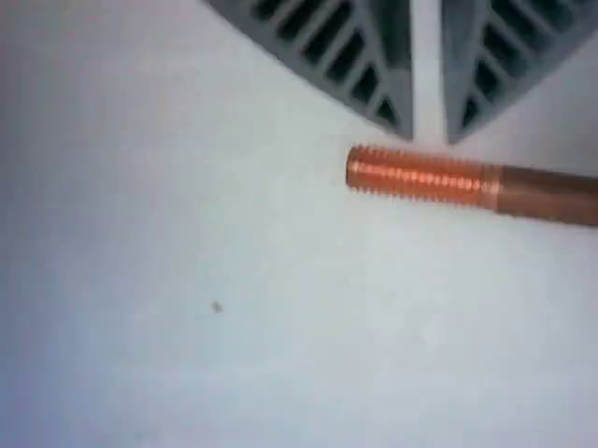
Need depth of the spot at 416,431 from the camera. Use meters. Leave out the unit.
0.154
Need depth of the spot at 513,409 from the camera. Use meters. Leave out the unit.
0.157
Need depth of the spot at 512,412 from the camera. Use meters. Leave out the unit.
0.157
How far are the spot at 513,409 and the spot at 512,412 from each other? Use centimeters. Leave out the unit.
0.1
